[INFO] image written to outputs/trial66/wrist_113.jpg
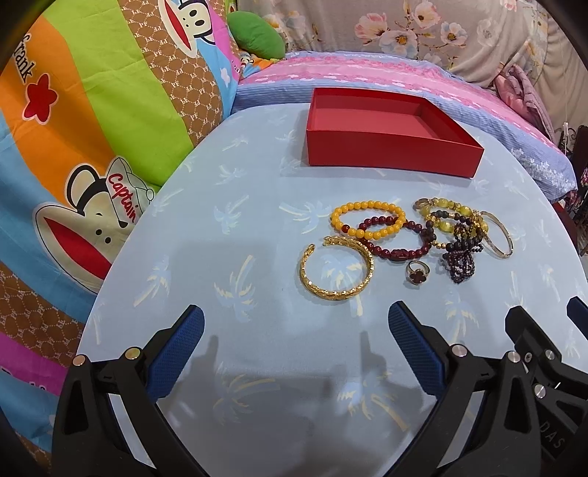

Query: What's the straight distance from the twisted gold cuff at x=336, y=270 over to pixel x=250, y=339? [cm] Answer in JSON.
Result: {"estimate_cm": 8.6}
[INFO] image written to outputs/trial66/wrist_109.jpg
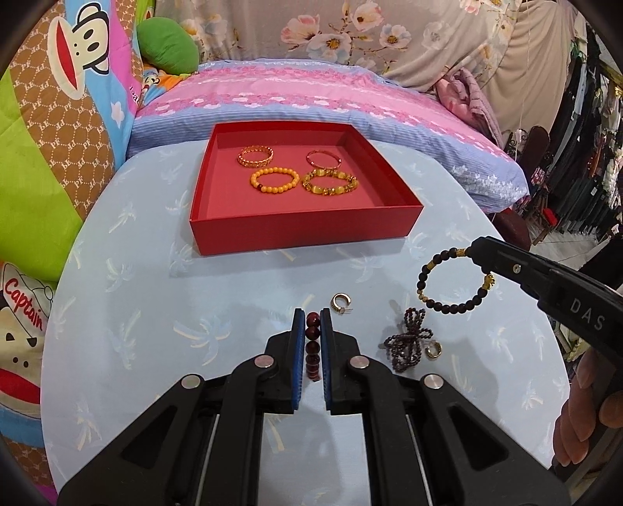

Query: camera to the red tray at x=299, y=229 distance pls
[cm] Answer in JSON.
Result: {"estimate_cm": 22.8}
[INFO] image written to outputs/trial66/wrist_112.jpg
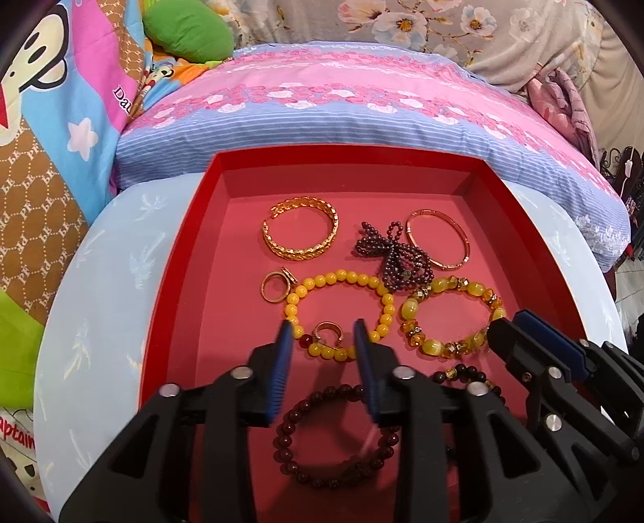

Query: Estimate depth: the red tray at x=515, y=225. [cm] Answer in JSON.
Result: {"estimate_cm": 15.3}
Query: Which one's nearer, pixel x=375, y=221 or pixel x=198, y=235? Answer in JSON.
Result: {"estimate": "pixel x=198, y=235"}
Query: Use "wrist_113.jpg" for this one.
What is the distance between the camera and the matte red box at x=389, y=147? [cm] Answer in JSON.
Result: {"estimate_cm": 23.4}
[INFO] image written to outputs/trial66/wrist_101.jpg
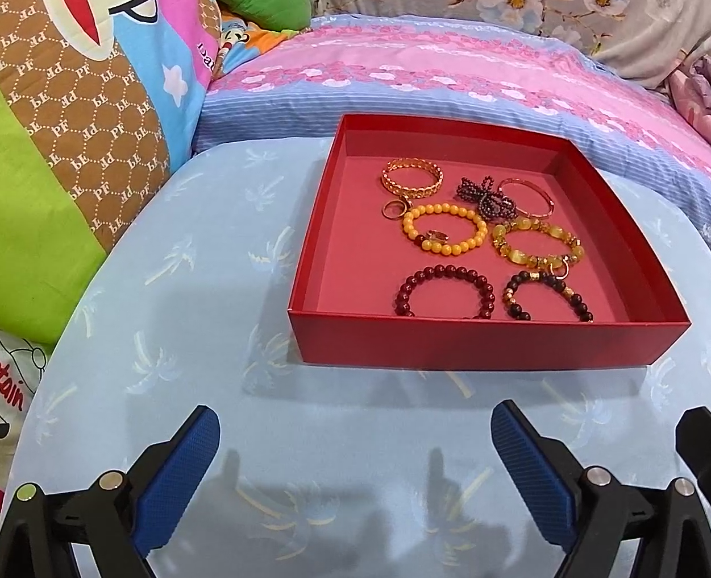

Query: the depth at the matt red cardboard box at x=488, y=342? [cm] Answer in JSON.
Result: {"estimate_cm": 16.1}
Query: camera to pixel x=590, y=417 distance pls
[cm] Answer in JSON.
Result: {"estimate_cm": 16.3}
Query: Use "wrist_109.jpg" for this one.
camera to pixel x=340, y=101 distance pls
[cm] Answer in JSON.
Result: {"estimate_cm": 53.9}
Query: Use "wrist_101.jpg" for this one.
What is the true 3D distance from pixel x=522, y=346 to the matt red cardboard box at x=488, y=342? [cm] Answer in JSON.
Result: {"estimate_cm": 2.1}
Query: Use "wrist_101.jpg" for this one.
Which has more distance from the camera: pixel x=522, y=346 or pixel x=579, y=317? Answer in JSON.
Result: {"estimate": "pixel x=579, y=317"}
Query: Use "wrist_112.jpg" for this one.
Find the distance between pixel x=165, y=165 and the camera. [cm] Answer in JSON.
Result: {"estimate_cm": 26.9}
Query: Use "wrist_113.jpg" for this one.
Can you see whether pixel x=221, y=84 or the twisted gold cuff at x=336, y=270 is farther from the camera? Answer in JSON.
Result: {"estimate": "pixel x=221, y=84"}
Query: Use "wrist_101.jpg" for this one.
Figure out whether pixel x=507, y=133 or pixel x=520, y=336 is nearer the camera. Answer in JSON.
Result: {"estimate": "pixel x=520, y=336"}
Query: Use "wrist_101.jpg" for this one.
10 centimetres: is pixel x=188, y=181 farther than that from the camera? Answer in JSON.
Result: {"estimate": true}
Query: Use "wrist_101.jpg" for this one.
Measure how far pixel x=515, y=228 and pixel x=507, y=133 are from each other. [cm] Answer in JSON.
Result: {"estimate_cm": 11.7}
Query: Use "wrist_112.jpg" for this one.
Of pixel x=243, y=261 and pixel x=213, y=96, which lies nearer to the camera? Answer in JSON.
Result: {"estimate": "pixel x=243, y=261"}
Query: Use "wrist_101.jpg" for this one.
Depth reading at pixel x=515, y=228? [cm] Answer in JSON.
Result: {"estimate_cm": 26.5}
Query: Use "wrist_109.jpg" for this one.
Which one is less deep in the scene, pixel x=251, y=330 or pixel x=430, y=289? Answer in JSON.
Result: {"estimate": "pixel x=251, y=330"}
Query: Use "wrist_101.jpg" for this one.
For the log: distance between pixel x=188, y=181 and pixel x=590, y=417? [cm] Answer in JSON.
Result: {"estimate_cm": 41.2}
